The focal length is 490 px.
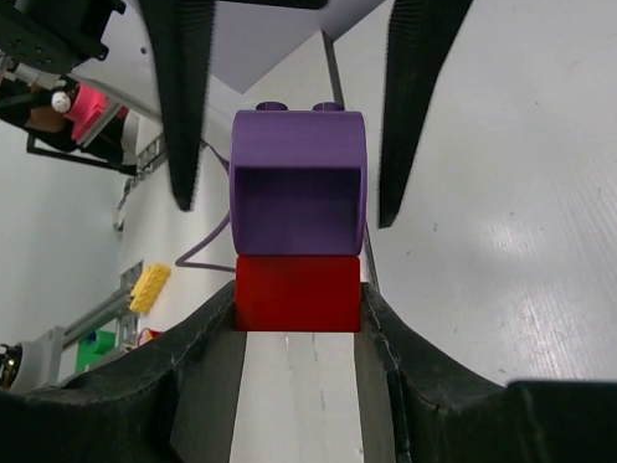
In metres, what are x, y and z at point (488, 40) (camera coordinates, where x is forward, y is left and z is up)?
(0.556, -0.208, 0.221)

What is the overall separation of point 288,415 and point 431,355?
532mm

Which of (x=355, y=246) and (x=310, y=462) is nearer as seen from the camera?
(x=355, y=246)

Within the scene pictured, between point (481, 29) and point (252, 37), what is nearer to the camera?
point (481, 29)

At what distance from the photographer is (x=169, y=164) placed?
0.137 m

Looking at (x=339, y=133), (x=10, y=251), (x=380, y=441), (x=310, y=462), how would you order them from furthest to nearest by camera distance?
(x=10, y=251) → (x=310, y=462) → (x=339, y=133) → (x=380, y=441)

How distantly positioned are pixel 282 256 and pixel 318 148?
0.029 m

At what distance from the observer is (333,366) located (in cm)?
55.1

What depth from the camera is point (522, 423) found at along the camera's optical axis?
33 millimetres

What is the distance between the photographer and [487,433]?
3.9 centimetres

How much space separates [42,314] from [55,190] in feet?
1.966

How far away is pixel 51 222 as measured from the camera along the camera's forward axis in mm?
2308

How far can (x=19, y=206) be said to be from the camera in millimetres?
2229

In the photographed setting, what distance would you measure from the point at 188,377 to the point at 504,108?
0.511 m

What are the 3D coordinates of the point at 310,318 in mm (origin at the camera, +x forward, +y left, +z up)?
(123, -1, -22)

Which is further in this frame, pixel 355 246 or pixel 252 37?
pixel 252 37

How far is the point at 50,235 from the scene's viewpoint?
2288mm

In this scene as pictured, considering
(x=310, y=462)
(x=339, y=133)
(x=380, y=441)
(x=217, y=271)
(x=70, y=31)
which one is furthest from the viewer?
(x=217, y=271)

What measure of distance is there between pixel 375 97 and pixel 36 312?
2.043 metres

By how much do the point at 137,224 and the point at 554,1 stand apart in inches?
33.98

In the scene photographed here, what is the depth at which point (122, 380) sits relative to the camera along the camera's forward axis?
7.4 cm

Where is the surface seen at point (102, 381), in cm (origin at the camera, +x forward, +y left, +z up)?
(7.3, 3.1, -2.2)

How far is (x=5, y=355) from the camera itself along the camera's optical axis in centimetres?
100.2
